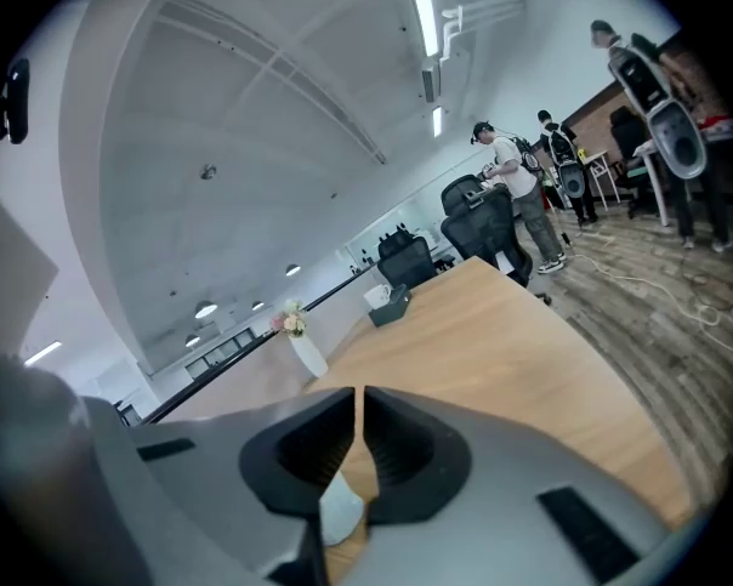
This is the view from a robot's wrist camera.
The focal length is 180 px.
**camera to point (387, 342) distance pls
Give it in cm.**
About 61.5 centimetres.

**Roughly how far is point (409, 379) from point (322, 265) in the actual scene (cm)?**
About 537.7 centimetres.

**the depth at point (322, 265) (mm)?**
About 5449 millimetres.

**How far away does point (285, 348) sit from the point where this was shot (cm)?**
About 66.9 centimetres.

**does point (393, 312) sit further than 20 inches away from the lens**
Yes.

